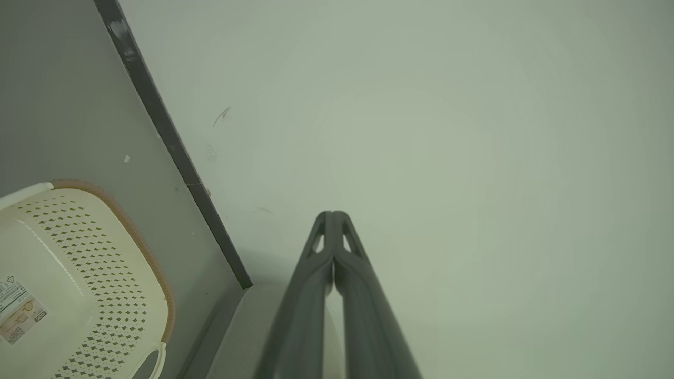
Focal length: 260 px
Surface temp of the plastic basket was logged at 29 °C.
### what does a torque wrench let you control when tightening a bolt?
The tightening torque applied

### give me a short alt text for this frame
Gripper near a perforated plastic basket

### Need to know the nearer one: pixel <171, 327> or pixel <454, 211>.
Pixel <171, 327> is nearer the lens.

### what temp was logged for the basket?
29 °C

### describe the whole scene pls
A grey two-fingered gripper points into the frame from the bottom, with its tips together. A cream plastic basket with rows of holes, a tan rim and a label inside sits at the left against a grey surface. A dark diagonal strip separates that from a large plain pale surface with a few scuff marks.

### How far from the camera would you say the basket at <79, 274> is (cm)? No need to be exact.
It's about 38 cm away.

